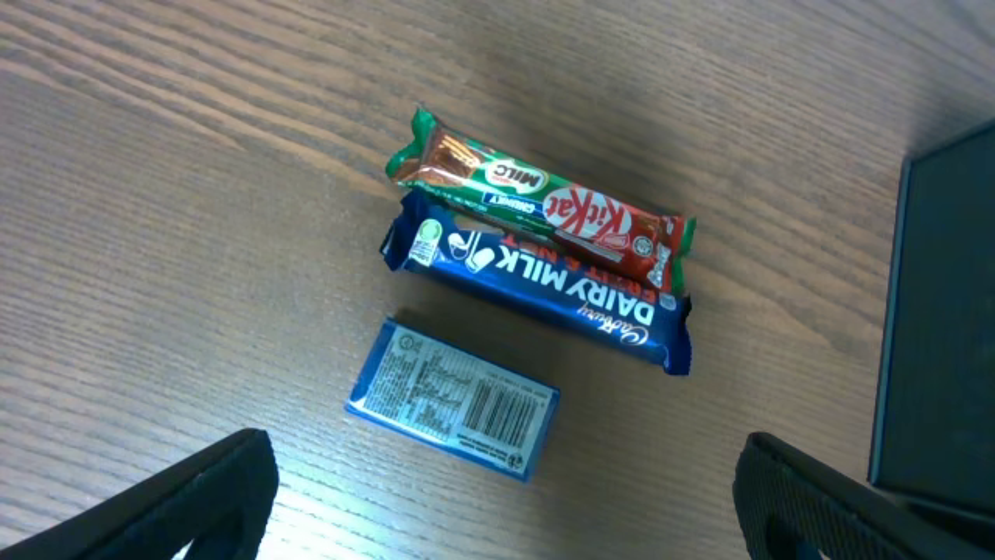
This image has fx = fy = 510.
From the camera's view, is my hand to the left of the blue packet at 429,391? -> No.
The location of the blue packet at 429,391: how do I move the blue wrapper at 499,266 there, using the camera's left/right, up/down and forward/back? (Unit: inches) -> left by 1.1; down by 1.9; back by 0.8
